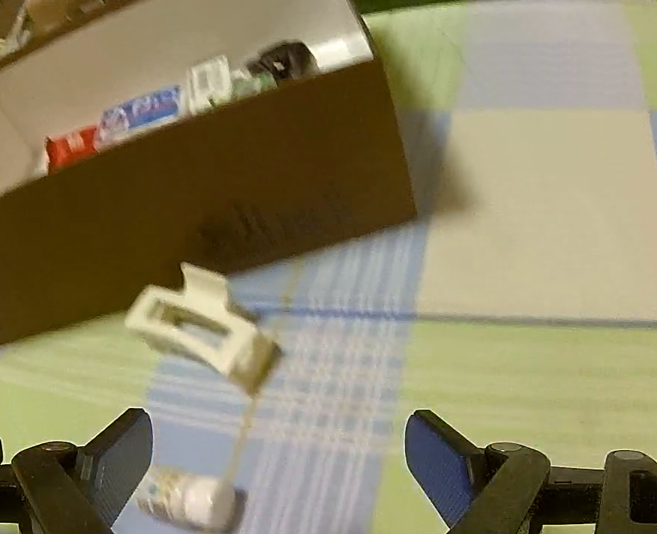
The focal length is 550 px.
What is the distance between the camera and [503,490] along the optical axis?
7.8cm

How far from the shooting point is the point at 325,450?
0.257 metres

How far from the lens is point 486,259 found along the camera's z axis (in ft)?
0.985

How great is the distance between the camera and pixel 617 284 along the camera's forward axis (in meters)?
0.269

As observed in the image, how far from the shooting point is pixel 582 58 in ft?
1.268

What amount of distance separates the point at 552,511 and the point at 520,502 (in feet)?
0.040

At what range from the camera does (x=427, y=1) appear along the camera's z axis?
48.2cm

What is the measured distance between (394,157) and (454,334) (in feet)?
0.314

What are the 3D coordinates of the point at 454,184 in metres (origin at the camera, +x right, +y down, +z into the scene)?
(0.078, -0.051, 0.340)

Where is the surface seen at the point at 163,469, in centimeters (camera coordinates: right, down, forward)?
(-7.5, 9.4, 24.0)

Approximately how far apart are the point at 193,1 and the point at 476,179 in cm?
28.1

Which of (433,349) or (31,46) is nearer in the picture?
(433,349)

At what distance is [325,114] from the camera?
0.262 meters

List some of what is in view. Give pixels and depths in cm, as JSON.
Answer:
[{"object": "brown box", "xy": [160, 224], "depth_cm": 29.8}, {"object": "small white bottle", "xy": [190, 501], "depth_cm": 22.9}]

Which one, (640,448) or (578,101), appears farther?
(578,101)

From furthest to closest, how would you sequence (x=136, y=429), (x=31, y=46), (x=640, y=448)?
(x=31, y=46)
(x=640, y=448)
(x=136, y=429)

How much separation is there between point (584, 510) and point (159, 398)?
0.262m

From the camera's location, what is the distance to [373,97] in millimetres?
258
